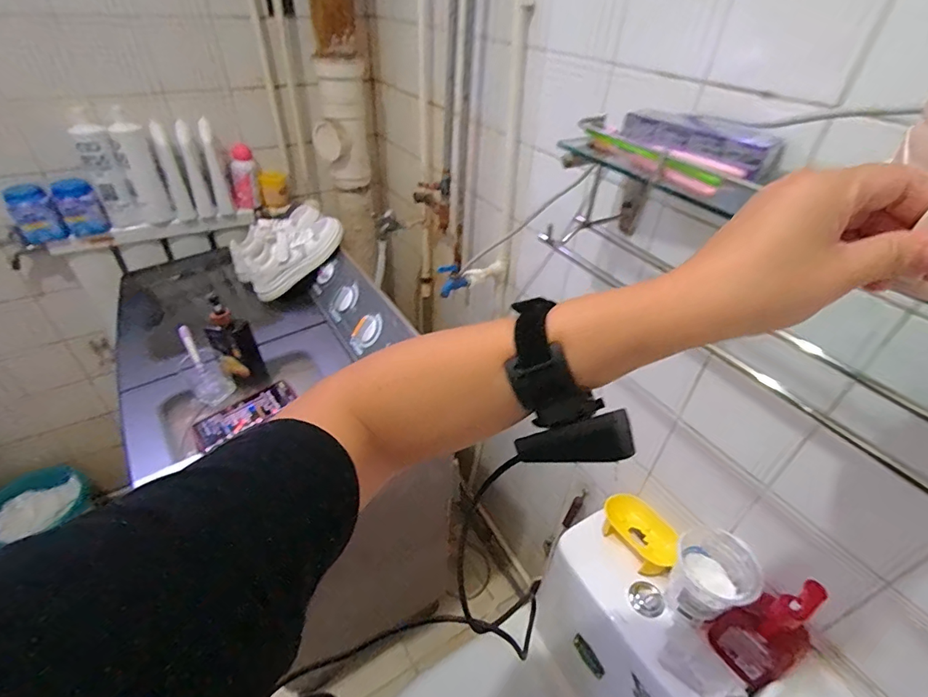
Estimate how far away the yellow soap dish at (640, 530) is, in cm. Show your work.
Opposite edges: (608, 498), (672, 568)
Actual size ≈ 18.0 cm
Size in the image = √((672 - 608)² + (568 - 498)²) = 95 px
Focal length ≈ 450 px
Distance = focal length × actual size / size in the image = 450 × 18.0 / 95 = 85.3 cm
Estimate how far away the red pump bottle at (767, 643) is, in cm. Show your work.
Opposite edges: (716, 655), (825, 588)
Actual size ≈ 18.3 cm
Size in the image = √((825 - 716)² + (655 - 588)²) = 128 px
Distance = focal length × actual size / size in the image = 450 × 18.3 / 128 = 64.3 cm
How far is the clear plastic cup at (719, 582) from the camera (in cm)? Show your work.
Opposite edges: (667, 582), (763, 581)
Actual size ≈ 15.6 cm
Size in the image = √((763 - 667)² + (582 - 581)²) = 96 px
Distance = focal length × actual size / size in the image = 450 × 15.6 / 96 = 73.1 cm
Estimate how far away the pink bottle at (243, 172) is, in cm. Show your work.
Opposite edges: (240, 142), (248, 209)
Actual size ≈ 19.7 cm
Size in the image = √((248 - 240)² + (209 - 142)²) = 67 px
Distance = focal length × actual size / size in the image = 450 × 19.7 / 67 = 132.3 cm
